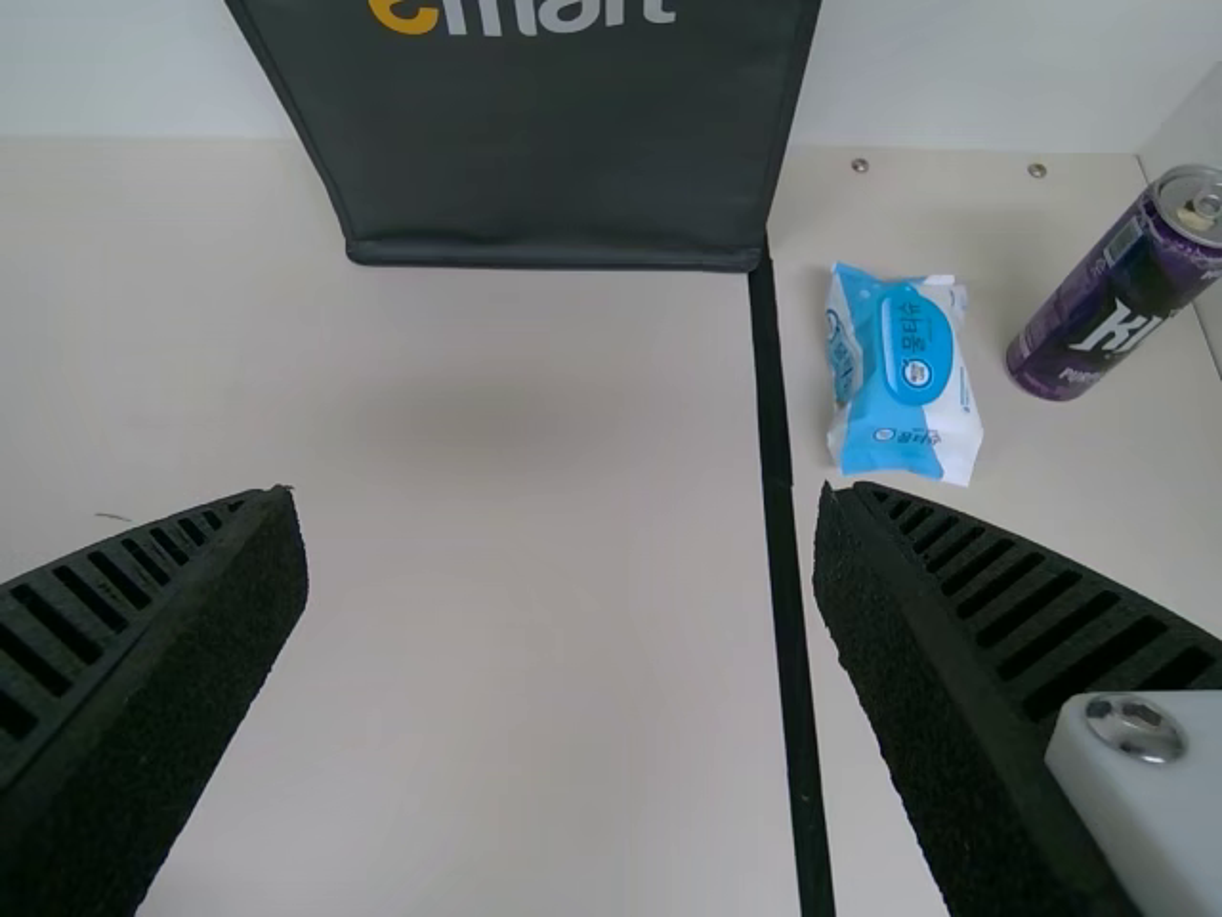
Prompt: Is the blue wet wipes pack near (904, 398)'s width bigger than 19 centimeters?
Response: no

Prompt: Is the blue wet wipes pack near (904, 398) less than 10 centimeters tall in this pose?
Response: yes

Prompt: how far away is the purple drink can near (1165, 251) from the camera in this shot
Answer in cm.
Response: 37.2

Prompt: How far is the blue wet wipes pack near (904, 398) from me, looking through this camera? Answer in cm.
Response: 43.5

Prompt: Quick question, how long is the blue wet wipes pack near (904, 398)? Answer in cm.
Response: 11.9

